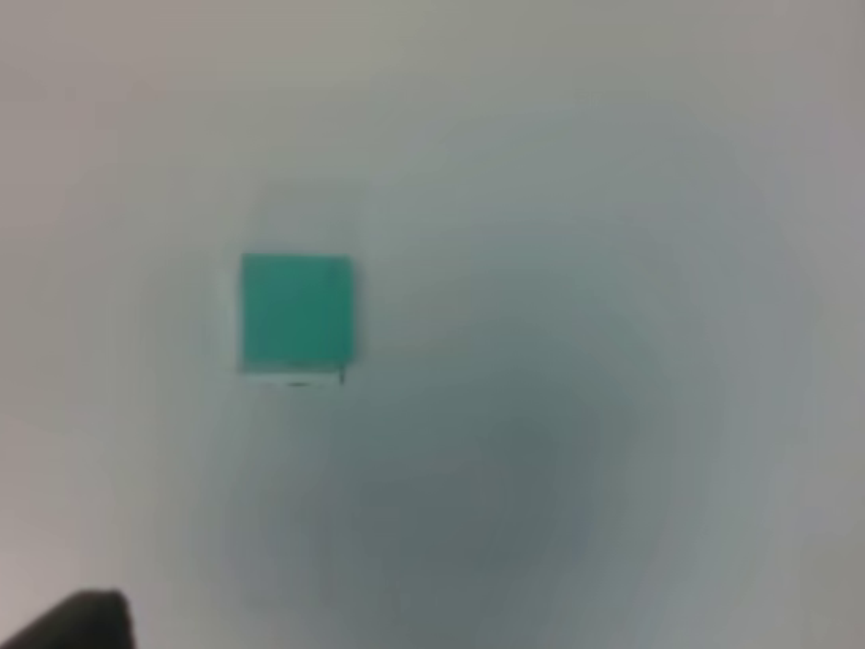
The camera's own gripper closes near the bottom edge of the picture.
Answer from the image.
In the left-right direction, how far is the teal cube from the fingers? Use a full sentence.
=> For the fingers to line up with the teal cube, the hand should shift 2.7 in to the left.
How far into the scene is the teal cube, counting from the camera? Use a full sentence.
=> The teal cube has a depth from the camera of 14.1 in.
